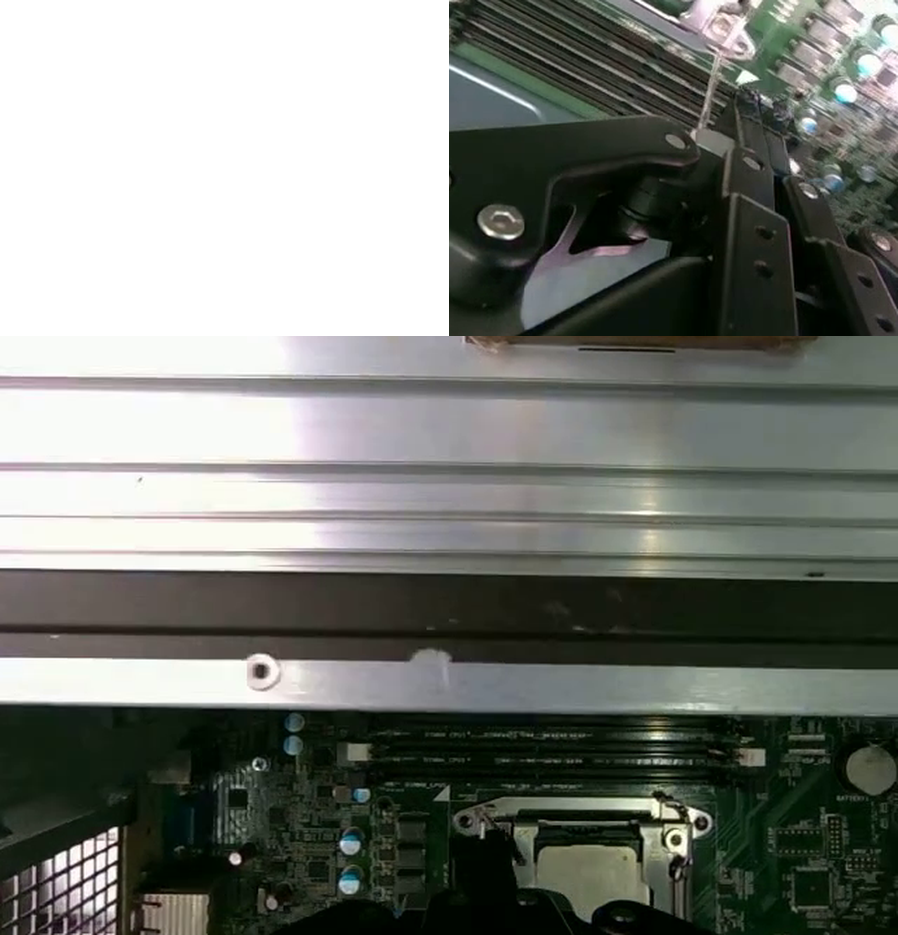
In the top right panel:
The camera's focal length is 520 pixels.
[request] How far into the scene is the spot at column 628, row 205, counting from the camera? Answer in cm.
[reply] 10.7
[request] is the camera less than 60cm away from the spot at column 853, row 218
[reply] Yes.
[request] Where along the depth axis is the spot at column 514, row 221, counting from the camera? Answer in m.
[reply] 0.074
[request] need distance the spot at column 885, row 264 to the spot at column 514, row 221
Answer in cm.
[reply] 7.6
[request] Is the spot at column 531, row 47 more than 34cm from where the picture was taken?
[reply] No.
